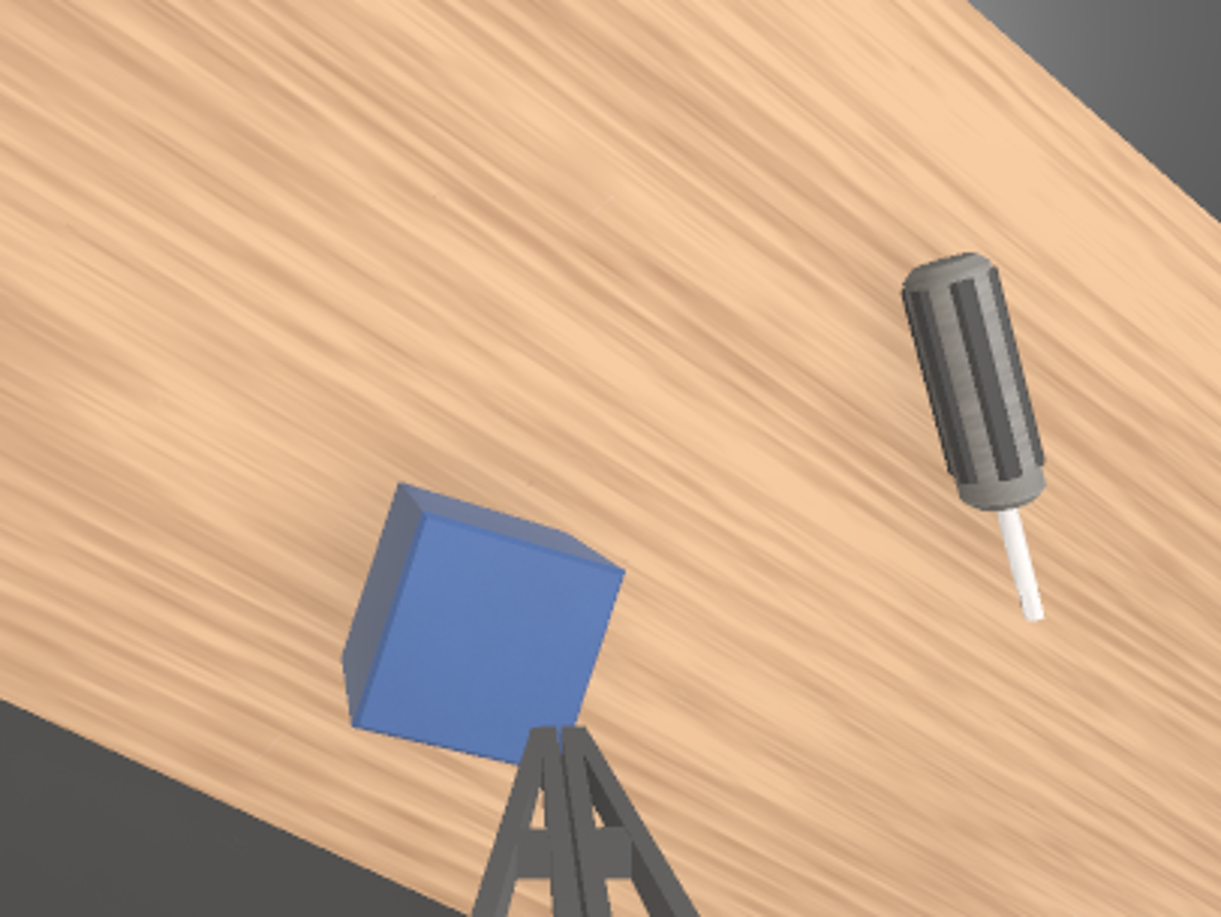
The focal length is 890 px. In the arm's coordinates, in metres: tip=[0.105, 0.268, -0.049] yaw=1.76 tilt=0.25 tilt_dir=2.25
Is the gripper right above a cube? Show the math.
Cube: at (473, 626)
Where the gripper would land: (498, 653)
Gap right in the picture ≈ -0.005 m
Gap up in the picture ≈ 0.006 m
Picture right, in the arm's axes = (cos(yaw), sin(yaw)) = (cos(1.76), sin(1.76)) = (-0.188, 0.982)
Picture up, in the arm's axes = (-sin(yaw), cos(yaw)) = (-0.982, -0.188)
Move = gap right × picture right + gap up × picture up = -0.005 × (-0.188, 0.982) + 0.006 × (-0.982, -0.188) = (-0.005, -0.006) m
Goal = tip + move = (0.105, 0.268) + (-0.005, -0.006) = (0.100, 0.262) m
Length of the move = √((-0.005)² + (-0.006)²) = 0.008 m
Lined up (within 0.02 m)? 0.008 < 0.02, so yes
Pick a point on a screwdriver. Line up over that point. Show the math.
Screwdriver: at (978, 398)
Where the gripper would land: (498, 653)
Gap right in the picture ≈ 0.141 m
Gap up in the picture ≈ 0.050 m
Picture right, in the arm's axes = (cos(yaw), sin(yaw)) = (cos(1.76), sin(1.76)) = (-0.188, 0.982)
Picture up, in the arm's axes = (-sin(yaw), cos(yaw)) = (-0.982, -0.188)
Move = gap right × picture right + gap up × picture up = 0.141 × (-0.188, 0.982) + 0.050 × (-0.982, -0.188) = (-0.076, 0.129) m
Goal = tip + move = (0.105, 0.268) + (-0.076, 0.129) = (0.029, 0.397) m
Length of the move = √((-0.076)² + 0.129²) = 0.150 m
Lined up to begin with (within 0.02 m)? 0.150 ≥ 0.02, so no
